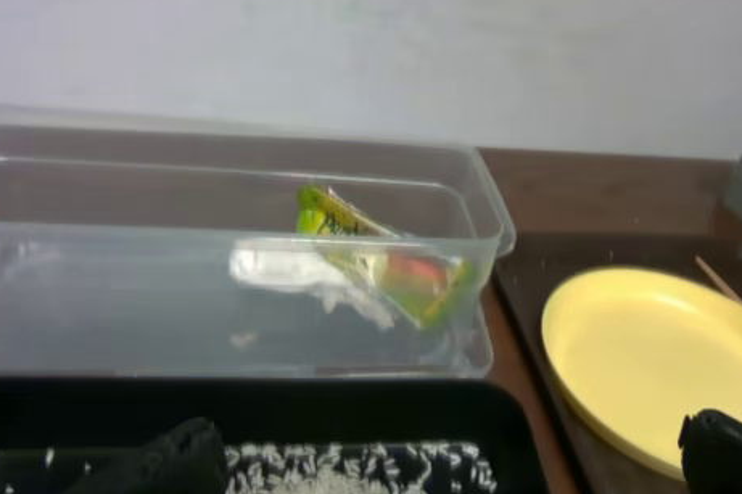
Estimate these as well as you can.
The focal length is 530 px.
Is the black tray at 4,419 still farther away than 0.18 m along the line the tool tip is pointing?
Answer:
no
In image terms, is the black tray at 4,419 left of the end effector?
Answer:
yes
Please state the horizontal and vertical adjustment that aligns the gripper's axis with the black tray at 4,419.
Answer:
0.201 m to the left, then 0.097 m down
